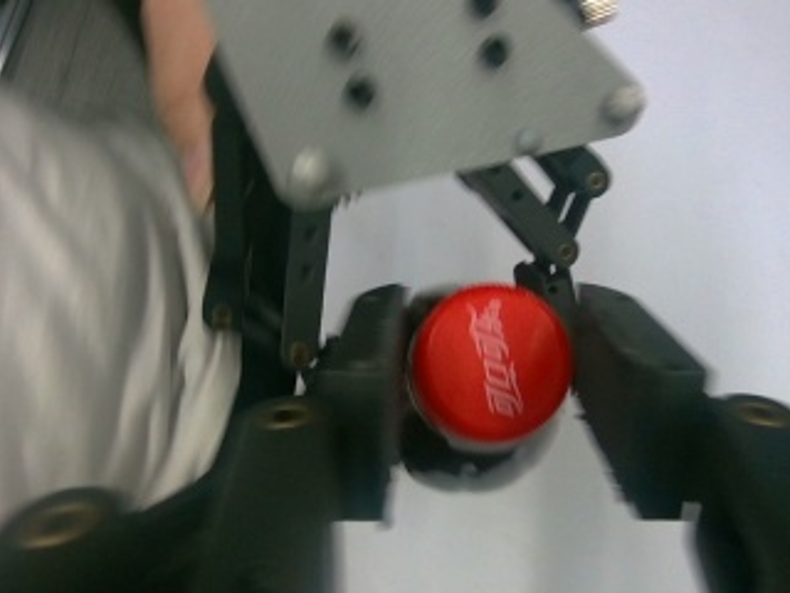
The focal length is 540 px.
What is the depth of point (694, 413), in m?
0.07
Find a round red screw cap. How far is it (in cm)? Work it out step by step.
Position in the image: (487, 364)
Endpoints: (491, 285), (491, 450)
Size in the image = 450 - 285 = 165 px
True size ~ 3.0 cm
Distance from the camera = focal length * true size / size in the image = 540 * 3.0 / 165 = 9.8 cm
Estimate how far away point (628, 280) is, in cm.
31.5
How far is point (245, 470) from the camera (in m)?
0.06
